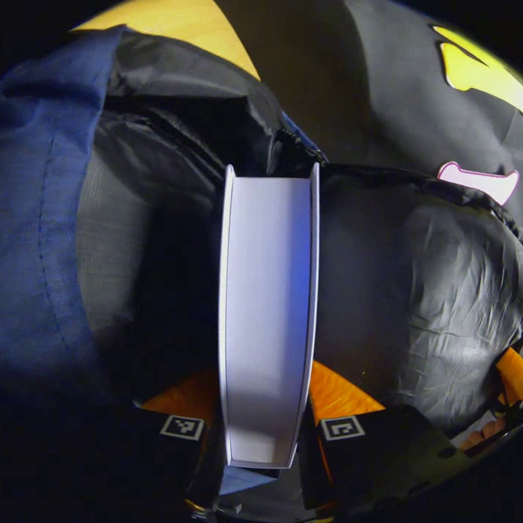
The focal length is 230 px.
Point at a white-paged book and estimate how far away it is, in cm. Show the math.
Location: (266, 290)
Endpoints: (219, 315), (316, 317)
Apparent size = √((316 − 219)² + (317 − 315)²) = 97 px
Physical size ≈ 3.8 cm
Distance from the camera = focal length × physical size / apparent size = 230 × 3.8 / 97 = 9.0 cm
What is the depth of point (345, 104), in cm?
30.6
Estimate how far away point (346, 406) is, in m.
0.081
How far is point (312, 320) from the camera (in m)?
0.085
